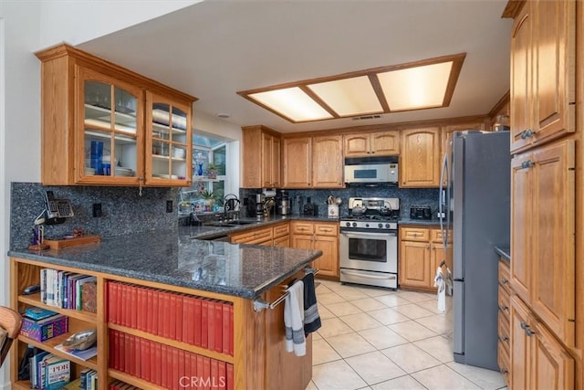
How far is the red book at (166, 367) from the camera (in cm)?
148.3
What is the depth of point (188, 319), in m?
1.413
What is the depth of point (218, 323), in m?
1.336
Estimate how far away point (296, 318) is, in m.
1.456
